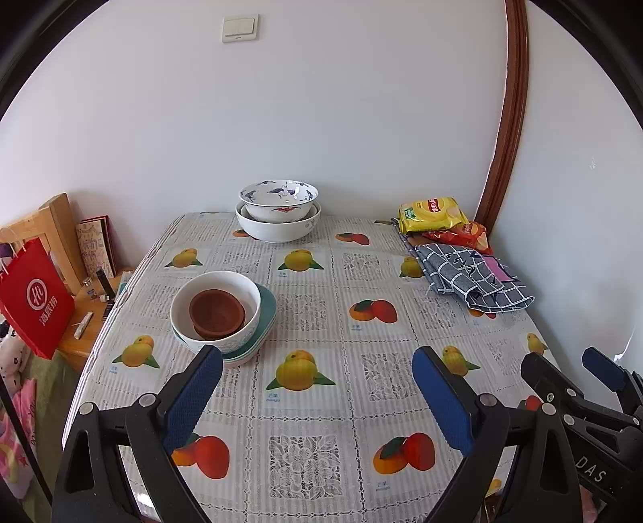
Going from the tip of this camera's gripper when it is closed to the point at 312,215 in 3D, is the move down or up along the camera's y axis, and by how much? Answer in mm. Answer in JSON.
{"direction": "up", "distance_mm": 185}

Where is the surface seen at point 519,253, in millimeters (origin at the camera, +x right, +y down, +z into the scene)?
(629, -83, 578)

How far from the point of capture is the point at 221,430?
236mm

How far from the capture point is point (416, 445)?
9.36 inches

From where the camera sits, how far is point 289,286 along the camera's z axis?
1.452 ft

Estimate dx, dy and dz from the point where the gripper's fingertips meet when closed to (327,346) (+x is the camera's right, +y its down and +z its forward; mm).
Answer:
(15, 61, 220)

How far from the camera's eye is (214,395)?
26.9cm

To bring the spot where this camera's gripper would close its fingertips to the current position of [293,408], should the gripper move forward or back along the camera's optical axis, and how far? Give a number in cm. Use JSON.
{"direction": "forward", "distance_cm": 14.1}

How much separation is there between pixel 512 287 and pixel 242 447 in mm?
605

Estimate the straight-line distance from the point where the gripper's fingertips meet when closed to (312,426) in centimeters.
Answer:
18.6

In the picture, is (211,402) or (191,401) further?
(211,402)

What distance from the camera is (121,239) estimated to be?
25.40 inches

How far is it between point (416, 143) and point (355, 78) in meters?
0.25

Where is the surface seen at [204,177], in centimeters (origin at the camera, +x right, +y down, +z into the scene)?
(-30.8, -28.1, 58.6)

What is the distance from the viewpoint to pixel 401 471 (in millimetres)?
213

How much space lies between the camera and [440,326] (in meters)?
0.40

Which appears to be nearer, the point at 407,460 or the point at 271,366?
the point at 407,460

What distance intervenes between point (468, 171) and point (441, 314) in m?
0.53

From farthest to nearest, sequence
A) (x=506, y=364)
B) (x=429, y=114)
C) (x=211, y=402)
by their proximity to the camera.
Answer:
(x=429, y=114) → (x=506, y=364) → (x=211, y=402)

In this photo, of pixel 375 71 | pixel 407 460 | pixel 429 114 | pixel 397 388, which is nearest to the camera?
pixel 407 460

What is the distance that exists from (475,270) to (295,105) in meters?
0.59

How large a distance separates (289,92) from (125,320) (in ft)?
2.00

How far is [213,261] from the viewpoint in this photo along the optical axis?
0.47m

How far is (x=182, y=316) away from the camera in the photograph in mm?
292

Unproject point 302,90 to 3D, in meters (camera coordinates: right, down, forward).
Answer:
(-0.036, -0.466, 0.476)

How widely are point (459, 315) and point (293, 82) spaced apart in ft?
2.11

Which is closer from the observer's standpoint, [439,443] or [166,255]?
[439,443]
